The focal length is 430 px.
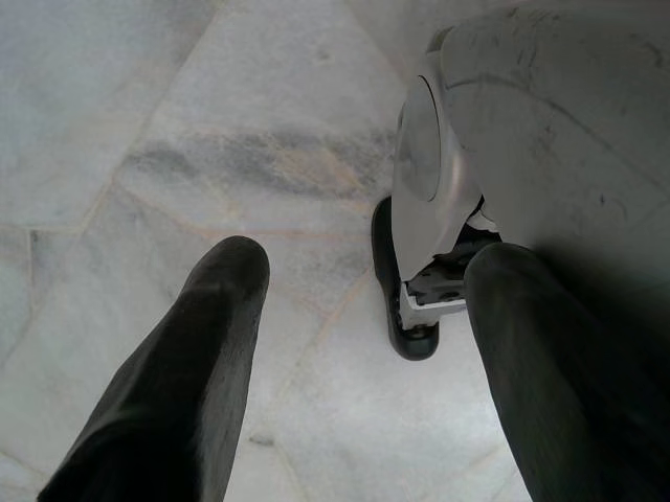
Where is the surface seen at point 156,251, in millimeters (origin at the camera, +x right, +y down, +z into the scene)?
(-230, -1, 535)

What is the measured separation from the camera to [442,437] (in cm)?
54.8

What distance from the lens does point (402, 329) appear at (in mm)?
505

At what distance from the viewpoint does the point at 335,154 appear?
1.694 ft

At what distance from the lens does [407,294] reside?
420 mm

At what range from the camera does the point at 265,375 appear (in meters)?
0.544

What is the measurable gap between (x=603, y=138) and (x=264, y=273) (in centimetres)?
7.3

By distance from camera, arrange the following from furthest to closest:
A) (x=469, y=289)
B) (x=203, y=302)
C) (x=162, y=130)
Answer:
(x=162, y=130) → (x=469, y=289) → (x=203, y=302)

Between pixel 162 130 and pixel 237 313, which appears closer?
pixel 237 313

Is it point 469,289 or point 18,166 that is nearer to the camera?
point 469,289

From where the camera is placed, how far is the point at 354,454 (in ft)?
1.809

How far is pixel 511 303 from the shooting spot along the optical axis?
0.076m

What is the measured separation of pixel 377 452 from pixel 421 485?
74 mm

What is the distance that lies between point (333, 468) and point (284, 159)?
0.399 m

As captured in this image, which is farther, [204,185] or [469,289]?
[204,185]

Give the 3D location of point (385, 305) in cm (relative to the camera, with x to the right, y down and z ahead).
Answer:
(5.7, 6.5, 52.3)

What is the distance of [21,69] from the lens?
512mm

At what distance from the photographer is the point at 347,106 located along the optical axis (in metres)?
0.509

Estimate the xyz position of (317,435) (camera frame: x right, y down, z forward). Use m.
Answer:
(-0.028, 0.236, 0.550)

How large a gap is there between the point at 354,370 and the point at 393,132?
0.981ft

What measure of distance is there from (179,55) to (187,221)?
7.78 inches

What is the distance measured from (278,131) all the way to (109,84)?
0.213 meters

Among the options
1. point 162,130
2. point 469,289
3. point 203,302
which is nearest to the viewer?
point 203,302
